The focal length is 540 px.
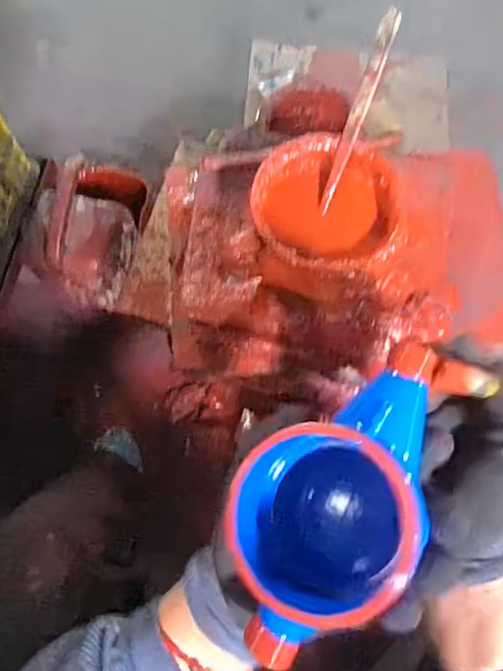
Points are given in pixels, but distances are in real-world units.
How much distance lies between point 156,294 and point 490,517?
47.3 cm

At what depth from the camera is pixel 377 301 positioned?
52.7 cm

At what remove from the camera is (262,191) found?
51.5 cm

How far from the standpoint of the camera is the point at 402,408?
26.5 centimetres

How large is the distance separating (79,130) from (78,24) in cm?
22.7

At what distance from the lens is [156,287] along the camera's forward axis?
67.9cm

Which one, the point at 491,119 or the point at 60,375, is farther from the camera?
the point at 491,119

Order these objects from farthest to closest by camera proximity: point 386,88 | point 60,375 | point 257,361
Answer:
1. point 386,88
2. point 60,375
3. point 257,361

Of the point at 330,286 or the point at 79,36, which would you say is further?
the point at 79,36

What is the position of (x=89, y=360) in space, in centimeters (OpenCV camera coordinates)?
(-27.0, 4.2, 89.8)

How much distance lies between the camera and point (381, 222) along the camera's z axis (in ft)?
1.773

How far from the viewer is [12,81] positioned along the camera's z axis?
152.2 centimetres

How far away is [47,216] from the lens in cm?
69.3

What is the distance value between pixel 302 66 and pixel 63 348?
2.519 feet

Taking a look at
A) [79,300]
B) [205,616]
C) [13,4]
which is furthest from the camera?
[13,4]

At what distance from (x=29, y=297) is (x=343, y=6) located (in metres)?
0.988

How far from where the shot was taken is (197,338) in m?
0.586

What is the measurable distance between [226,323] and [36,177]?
1.838 feet

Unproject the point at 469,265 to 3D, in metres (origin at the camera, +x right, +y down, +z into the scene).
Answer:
(0.258, -0.083, 0.638)

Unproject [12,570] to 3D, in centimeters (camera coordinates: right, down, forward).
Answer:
(-32.0, 31.5, 72.1)

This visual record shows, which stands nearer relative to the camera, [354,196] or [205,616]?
[205,616]

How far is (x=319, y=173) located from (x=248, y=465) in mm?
401

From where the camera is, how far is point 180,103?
1.189 meters
